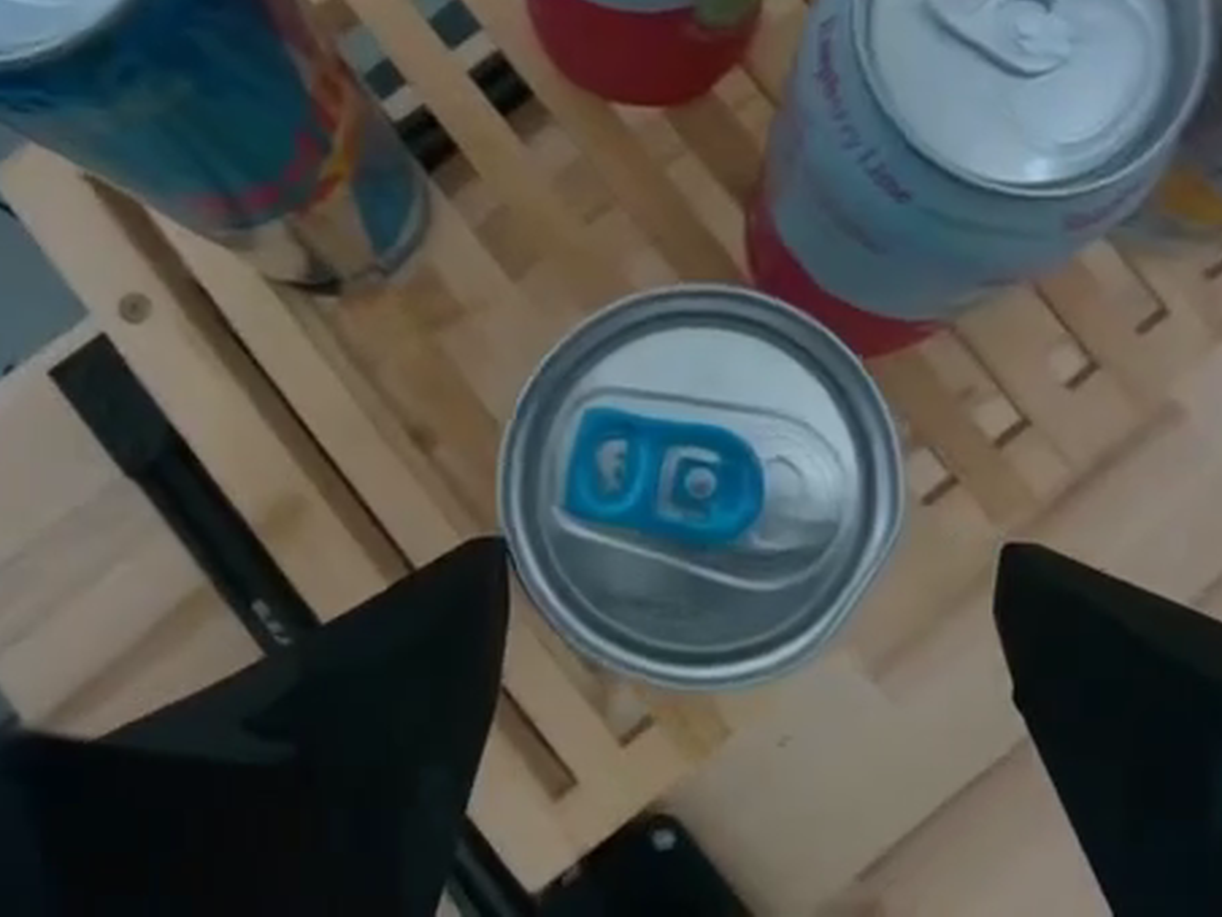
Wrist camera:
- Ignoring the half of the frame that the pink raspberry-lime can at pixel column 998, row 74 is missing from, which half remains to look at, right or left?
A. left
B. right
- B. right
- Suppose the silver can at pixel column 698, row 480 was accidentally set down in the pink raspberry-lime can at pixel column 998, row 74's spot. To return it, should it go left or right in this view?
A. left
B. right
- A. left
- A lid slides in horizontally and hides the silver can at pixel column 698, row 480 only after hiding the blue can at pixel column 139, row 50. From which side of the image does it enter: left or right?
A. right
B. left
- B. left
